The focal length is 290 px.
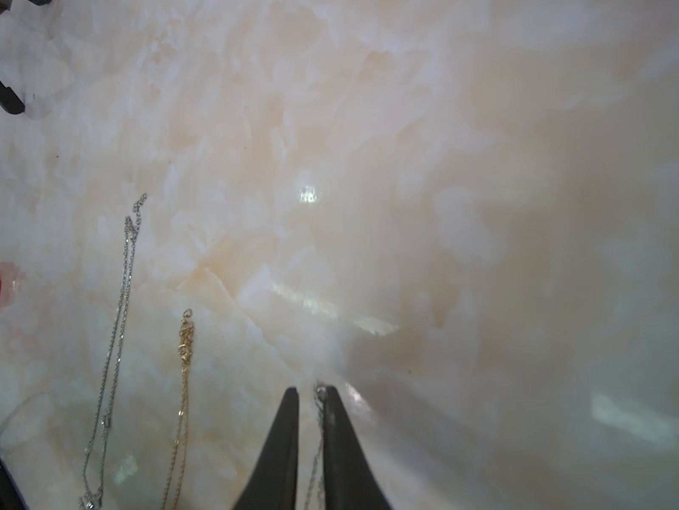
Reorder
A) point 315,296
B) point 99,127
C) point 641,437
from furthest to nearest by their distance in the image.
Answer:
point 99,127, point 315,296, point 641,437

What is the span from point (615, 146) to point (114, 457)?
29.4cm

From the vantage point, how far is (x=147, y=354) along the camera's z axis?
16.6 centimetres

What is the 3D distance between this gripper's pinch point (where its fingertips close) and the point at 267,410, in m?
0.043

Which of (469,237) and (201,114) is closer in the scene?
(469,237)

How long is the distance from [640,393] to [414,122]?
0.089m

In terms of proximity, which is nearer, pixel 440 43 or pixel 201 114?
pixel 440 43

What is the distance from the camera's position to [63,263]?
0.214m

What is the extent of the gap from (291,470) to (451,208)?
0.081 meters

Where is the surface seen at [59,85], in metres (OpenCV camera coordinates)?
(-0.237, -0.134, 0.212)

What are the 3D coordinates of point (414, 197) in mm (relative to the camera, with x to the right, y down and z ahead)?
(25, -18, 99)

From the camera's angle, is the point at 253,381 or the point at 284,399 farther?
the point at 253,381

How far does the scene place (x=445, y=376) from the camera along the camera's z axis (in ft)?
0.318

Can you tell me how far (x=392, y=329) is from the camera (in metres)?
0.103

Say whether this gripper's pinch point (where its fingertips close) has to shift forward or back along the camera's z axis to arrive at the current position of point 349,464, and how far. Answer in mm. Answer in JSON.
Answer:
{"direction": "back", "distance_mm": 31}

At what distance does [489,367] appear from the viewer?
9.2cm

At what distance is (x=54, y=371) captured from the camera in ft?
0.746

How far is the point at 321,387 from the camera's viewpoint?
0.116m

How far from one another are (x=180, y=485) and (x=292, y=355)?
112mm

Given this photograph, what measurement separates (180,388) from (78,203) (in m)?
0.165

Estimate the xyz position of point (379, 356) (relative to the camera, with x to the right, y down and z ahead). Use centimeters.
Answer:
(1.4, 3.4, 10.6)

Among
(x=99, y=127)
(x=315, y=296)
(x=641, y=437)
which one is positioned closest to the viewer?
(x=641, y=437)

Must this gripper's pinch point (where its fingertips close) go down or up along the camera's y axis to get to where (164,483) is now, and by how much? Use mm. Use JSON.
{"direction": "down", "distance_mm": 78}

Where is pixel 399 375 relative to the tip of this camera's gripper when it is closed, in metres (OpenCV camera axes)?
(0.030, -0.009, 0.007)

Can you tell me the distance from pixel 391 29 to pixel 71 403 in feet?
1.053

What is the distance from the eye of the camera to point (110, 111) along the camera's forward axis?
17.9 cm

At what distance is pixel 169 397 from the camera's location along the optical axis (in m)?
0.158
